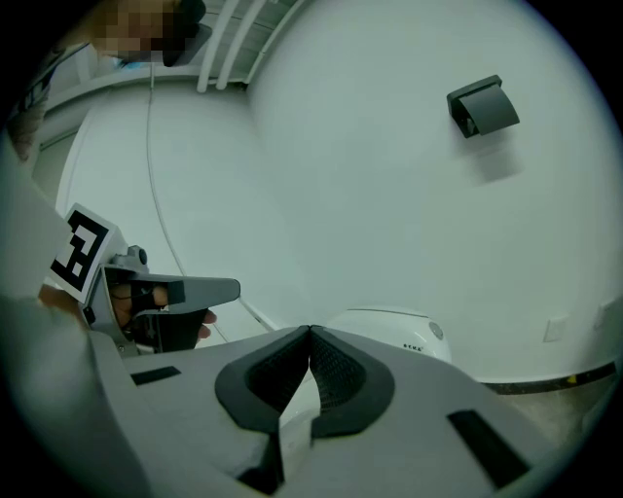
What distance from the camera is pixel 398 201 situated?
0.47 m

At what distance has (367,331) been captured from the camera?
14.07 inches

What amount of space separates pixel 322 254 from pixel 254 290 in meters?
0.47

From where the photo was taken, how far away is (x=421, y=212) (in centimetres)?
42.5

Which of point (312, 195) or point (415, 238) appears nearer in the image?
point (415, 238)

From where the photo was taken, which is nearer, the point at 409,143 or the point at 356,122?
the point at 409,143

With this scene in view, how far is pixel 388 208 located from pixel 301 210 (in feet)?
1.76

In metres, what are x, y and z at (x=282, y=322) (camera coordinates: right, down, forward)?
(-0.187, 0.481, 0.902)

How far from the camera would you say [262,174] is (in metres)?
1.04

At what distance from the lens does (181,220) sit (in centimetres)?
66.4

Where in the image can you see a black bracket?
(484, 106)

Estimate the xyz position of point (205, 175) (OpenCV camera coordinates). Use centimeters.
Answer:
(-69.0, -48.7, 78.3)

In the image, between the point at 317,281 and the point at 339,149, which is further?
the point at 317,281

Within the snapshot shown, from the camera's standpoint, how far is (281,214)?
3.505ft

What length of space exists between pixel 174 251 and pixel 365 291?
102.2cm

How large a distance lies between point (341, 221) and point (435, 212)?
40.2cm

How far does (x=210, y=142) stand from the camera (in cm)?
82.6

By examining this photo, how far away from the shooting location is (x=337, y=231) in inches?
28.63
